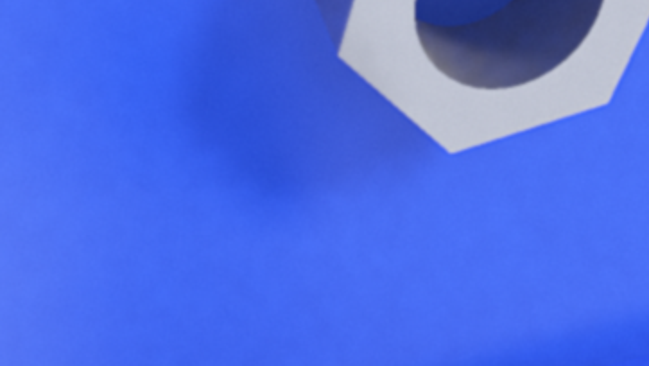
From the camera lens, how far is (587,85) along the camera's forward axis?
0.383ft

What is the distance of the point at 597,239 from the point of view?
160 mm

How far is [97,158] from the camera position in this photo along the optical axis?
134 mm

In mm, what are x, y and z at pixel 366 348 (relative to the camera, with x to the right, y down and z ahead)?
(8, 32, 166)

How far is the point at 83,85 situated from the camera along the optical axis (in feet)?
0.416

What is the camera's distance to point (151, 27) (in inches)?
4.87

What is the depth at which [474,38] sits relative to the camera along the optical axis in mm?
127

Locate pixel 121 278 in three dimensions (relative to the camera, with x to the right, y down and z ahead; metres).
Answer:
(-0.034, 0.016, 0.147)

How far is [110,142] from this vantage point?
0.132 metres

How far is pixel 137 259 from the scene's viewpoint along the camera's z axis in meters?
0.145

